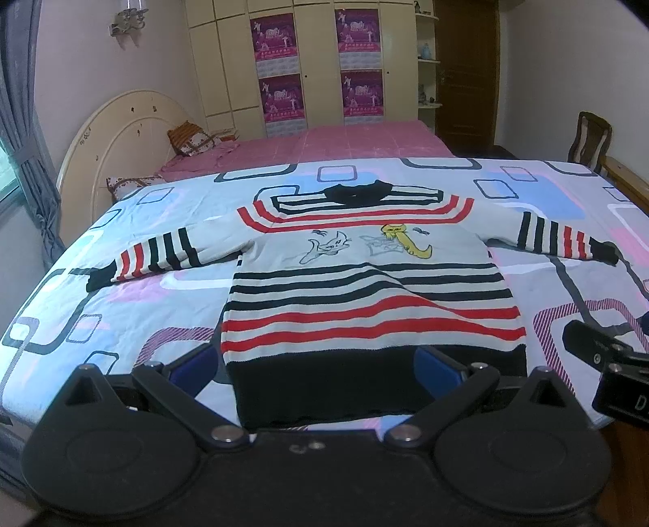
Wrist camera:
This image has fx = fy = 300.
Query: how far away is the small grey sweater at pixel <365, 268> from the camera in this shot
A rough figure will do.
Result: 46 cm
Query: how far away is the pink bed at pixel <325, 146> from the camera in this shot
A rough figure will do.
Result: 170 cm
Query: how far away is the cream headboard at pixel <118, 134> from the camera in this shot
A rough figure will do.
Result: 128 cm
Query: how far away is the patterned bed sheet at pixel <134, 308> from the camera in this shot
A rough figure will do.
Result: 44 cm
